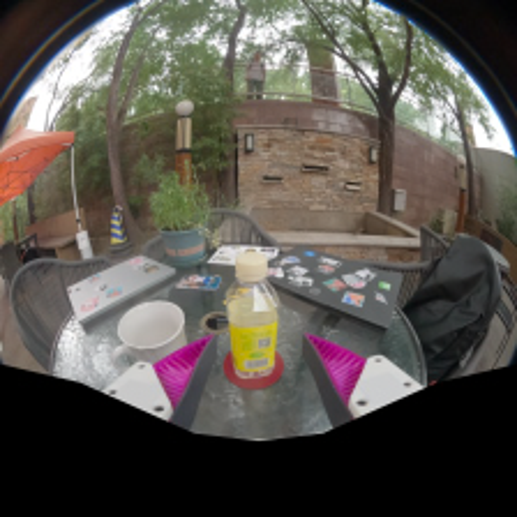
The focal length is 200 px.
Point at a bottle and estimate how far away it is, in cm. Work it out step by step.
Position in the image: (252, 324)
Edges: (226, 317), (274, 310)
Size in pixels = sqrt((274 - 226)**2 + (317 - 310)**2) = 49 px
Physical size ~ 5.4 cm
Distance = focal length * physical size / size in pixels = 200 * 5.4 / 49 = 22.0 cm
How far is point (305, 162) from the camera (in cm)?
296.0
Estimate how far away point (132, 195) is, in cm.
276.7
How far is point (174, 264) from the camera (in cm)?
57.7
